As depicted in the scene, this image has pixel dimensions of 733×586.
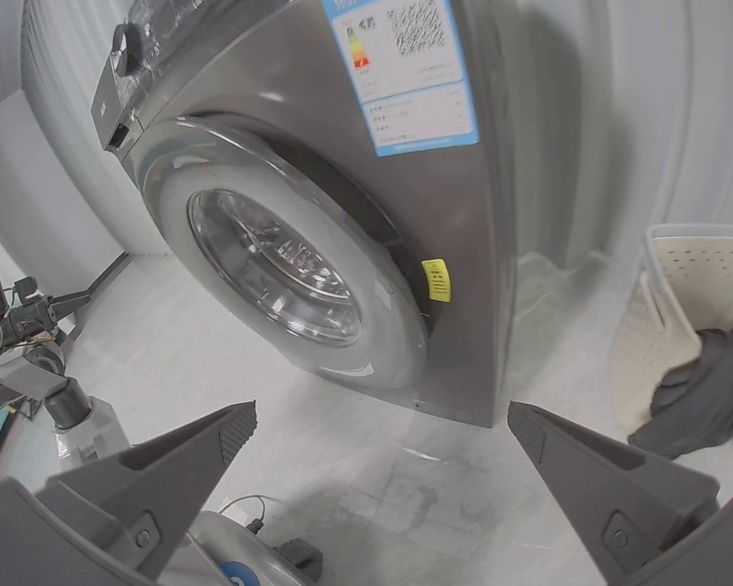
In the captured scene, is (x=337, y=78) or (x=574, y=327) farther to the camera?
(x=574, y=327)

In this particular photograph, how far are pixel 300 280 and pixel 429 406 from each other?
1.230 feet

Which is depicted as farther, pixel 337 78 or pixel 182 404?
pixel 182 404

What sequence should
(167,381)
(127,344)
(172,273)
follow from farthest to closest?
(172,273), (127,344), (167,381)

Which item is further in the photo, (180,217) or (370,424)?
(370,424)

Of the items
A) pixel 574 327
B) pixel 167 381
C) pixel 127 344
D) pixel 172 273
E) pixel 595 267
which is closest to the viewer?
pixel 574 327

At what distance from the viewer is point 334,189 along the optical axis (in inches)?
8.15

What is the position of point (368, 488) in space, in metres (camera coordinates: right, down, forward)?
(0.001, 0.442, 0.545)

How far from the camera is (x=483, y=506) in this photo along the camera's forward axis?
0.441m

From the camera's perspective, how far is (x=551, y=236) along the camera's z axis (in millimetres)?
703

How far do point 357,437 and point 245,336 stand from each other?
2.099 ft

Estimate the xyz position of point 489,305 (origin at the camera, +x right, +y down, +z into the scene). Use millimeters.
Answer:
(112, 13, 237)

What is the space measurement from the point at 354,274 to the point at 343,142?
104 mm

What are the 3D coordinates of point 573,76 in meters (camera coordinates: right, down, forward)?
(0.415, -0.426, 0.355)

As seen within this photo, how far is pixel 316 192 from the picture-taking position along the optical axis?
170 millimetres

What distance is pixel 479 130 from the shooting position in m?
0.130

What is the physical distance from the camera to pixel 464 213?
0.177 metres

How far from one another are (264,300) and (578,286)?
83.3 cm

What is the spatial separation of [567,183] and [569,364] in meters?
0.444

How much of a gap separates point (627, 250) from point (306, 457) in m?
1.065

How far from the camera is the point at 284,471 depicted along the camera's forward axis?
630 millimetres

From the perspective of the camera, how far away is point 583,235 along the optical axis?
0.627m

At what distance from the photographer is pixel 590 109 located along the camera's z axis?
0.386 meters
